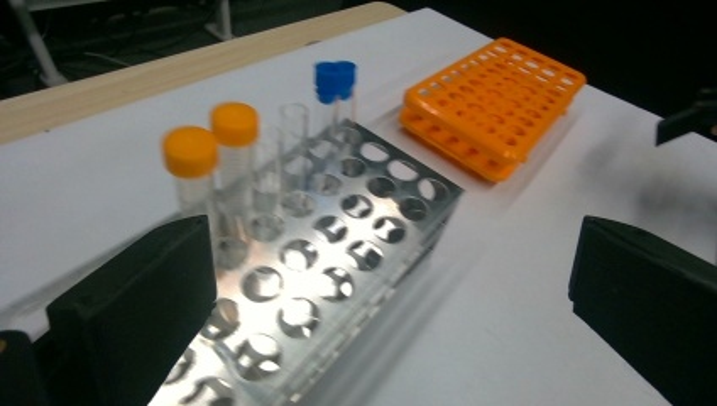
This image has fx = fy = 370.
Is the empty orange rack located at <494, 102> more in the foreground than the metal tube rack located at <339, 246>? No.
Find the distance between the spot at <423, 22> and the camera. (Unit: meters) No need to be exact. 0.60 m or so.
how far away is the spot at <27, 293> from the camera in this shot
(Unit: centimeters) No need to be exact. About 22 cm.
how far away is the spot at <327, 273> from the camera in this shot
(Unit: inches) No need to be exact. The depth is 7 in.
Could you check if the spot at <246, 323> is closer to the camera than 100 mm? No.
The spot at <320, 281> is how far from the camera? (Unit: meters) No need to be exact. About 0.17 m from the camera.
